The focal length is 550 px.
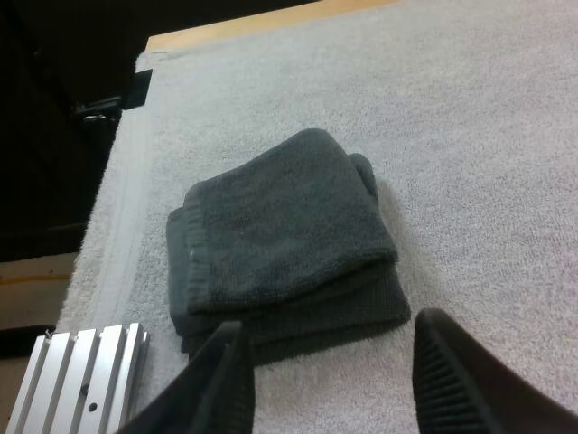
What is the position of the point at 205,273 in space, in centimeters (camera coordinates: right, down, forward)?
(-5.4, 2.6, 31.3)

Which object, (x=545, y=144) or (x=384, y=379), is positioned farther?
(x=545, y=144)

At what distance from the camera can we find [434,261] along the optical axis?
356 millimetres

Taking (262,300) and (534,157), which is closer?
(262,300)

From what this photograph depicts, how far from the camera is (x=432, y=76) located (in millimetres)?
505

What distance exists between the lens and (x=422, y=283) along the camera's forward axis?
0.345 meters

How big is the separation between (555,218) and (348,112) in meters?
0.205

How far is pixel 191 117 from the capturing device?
1.756 feet

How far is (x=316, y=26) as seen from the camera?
0.618 meters

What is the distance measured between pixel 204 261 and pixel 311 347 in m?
0.080

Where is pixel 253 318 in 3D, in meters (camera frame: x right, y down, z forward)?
(-0.027, 0.051, 0.306)

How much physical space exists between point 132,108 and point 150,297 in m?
0.266

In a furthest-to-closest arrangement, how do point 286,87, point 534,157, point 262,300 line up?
point 286,87 > point 534,157 > point 262,300

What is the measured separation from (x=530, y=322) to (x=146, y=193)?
1.017ft

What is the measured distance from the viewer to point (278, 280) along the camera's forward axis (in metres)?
0.302

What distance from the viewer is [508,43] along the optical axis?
0.517 m

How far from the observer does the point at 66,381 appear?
319mm

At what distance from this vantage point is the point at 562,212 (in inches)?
14.29

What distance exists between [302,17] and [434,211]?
1.127 ft

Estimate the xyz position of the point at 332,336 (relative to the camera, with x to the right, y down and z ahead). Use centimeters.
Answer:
(1.9, 6.5, 32.5)

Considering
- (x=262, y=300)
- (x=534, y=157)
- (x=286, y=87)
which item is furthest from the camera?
(x=286, y=87)

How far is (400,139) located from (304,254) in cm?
18.4
